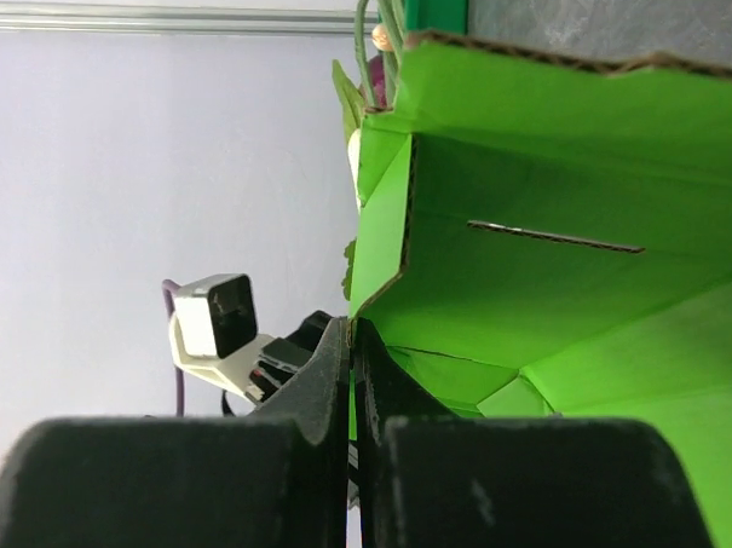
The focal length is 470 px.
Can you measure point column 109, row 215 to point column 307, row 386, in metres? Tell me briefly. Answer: It comes to 0.788 m.
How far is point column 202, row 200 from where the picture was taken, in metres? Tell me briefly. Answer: Around 0.770 m.
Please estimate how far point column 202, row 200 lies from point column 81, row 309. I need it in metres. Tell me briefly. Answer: Just about 0.263 m.
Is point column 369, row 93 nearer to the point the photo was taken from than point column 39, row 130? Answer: yep
